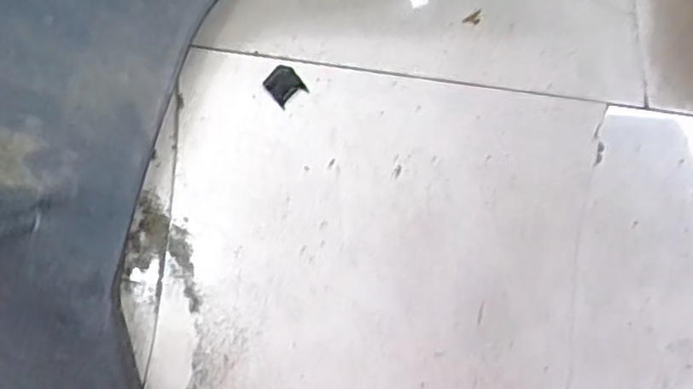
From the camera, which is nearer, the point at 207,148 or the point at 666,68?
the point at 207,148

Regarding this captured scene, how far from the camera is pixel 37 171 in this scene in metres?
0.325

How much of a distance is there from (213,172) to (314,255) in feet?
0.230

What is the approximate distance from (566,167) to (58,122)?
0.885ft

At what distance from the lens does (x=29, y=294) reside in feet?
1.089

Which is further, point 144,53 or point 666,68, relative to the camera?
point 666,68

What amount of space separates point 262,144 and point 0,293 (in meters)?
0.149

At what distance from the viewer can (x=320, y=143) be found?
0.362 metres

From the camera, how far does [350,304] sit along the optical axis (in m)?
0.374

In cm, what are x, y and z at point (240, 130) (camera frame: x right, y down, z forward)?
(-5.6, -3.4, 35.6)

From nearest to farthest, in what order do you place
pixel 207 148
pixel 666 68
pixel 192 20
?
1. pixel 192 20
2. pixel 207 148
3. pixel 666 68

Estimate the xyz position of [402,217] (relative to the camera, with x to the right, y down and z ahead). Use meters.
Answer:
(0.031, 0.013, 0.373)

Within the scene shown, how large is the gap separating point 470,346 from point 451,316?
22 millimetres

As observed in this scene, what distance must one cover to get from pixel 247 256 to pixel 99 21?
0.454ft

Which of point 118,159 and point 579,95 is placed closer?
point 118,159

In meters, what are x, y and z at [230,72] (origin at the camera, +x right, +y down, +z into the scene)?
(-0.061, -0.063, 0.351)

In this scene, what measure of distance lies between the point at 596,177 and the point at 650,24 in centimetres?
9.5

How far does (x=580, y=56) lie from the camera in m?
0.386

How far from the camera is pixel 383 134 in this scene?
36.8cm

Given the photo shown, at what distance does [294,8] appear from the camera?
0.358 metres

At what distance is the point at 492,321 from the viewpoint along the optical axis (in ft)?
1.262

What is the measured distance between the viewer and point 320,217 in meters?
0.365

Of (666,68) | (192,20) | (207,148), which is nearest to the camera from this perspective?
(192,20)
